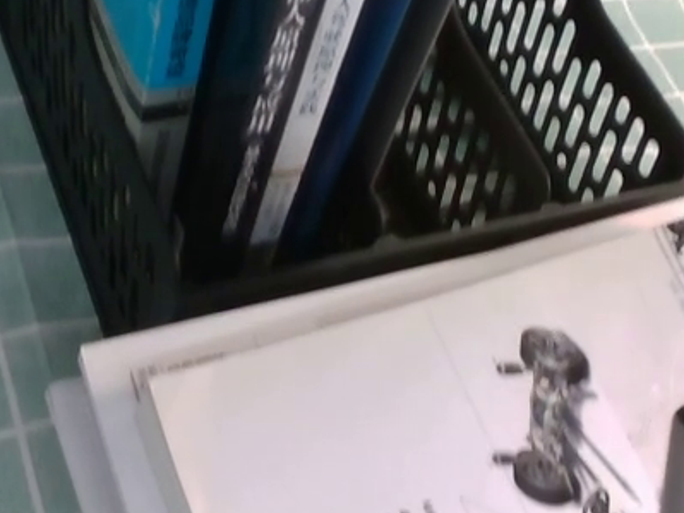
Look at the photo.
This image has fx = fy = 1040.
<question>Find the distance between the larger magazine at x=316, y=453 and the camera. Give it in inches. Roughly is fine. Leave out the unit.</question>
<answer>13</answer>
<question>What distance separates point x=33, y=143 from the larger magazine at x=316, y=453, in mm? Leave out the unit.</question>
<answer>240</answer>
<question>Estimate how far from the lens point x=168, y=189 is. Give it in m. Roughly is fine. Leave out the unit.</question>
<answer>0.41</answer>
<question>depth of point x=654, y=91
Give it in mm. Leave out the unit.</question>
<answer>495</answer>
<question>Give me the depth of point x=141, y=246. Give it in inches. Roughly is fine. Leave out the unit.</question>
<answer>15</answer>
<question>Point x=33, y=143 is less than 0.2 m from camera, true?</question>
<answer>No</answer>
